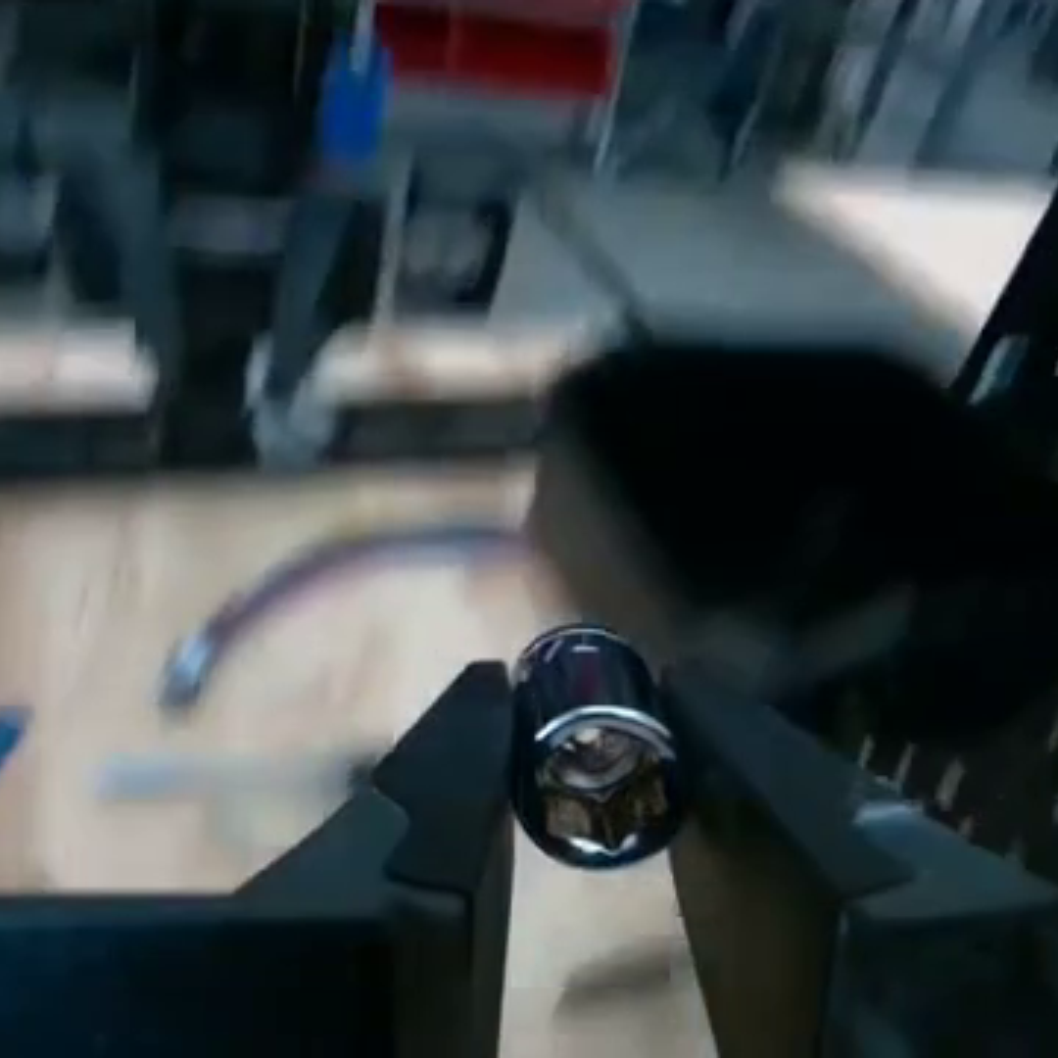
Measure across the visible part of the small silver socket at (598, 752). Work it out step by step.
Real span ≈ 2.6 cm
Edges: (598, 630), (598, 868)
Apparent span = 868 - 630 = 238 px
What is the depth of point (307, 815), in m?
0.429
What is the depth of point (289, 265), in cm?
26.8
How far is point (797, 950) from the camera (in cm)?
6.4
